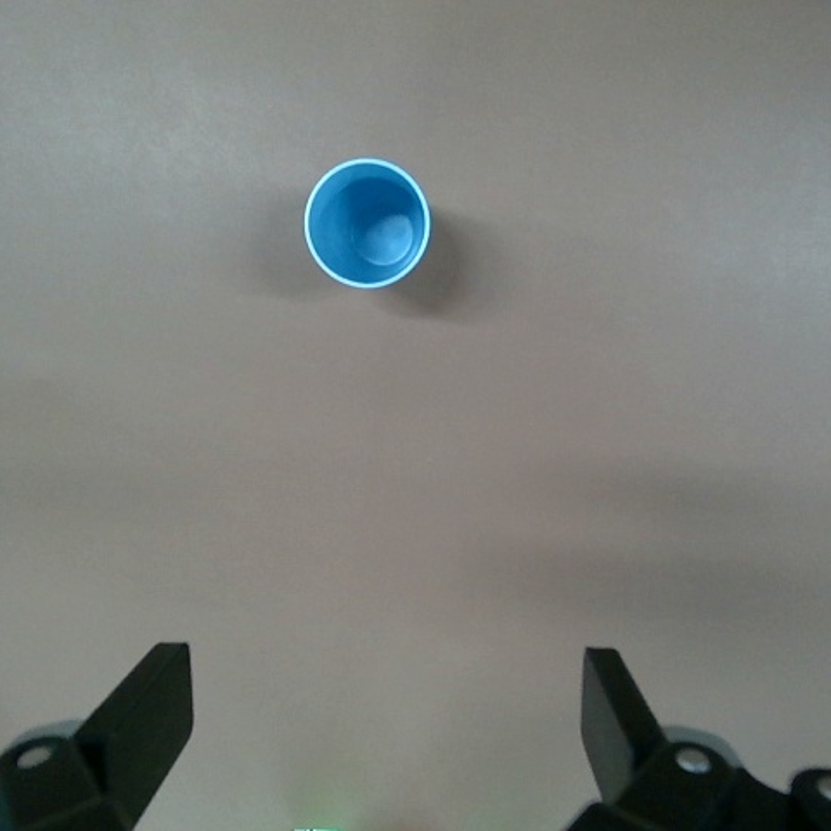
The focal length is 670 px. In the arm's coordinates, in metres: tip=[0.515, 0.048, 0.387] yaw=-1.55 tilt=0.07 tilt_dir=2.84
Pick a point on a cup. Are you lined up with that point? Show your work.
Cup: at (369, 224)
Spot straight below the gripper: (429, 405)
Error right in the picture: about -0.045 m
Error up in the picture: about 0.143 m
Picture right, in the arm's axes = (cos(yaw), sin(yaw)) = (cos(-1.55), sin(-1.55)) = (0.021, -1.000)
Picture up, in the arm's axes = (-sin(yaw), cos(yaw)) = (1.000, 0.021)
Move = error right * picture right + error up * picture up = -0.045 * (0.021, -1.000) + 0.143 * (1.000, 0.021) = (0.142, 0.048) m
Target = tip + move = (0.515, 0.048) + (0.142, 0.048) = (0.657, 0.096) m
Length of the move = sqrt(0.142^2 + 0.048^2) = 0.150 m
Lined up (within 0.02 m)? 0.150 >= 0.02, so no
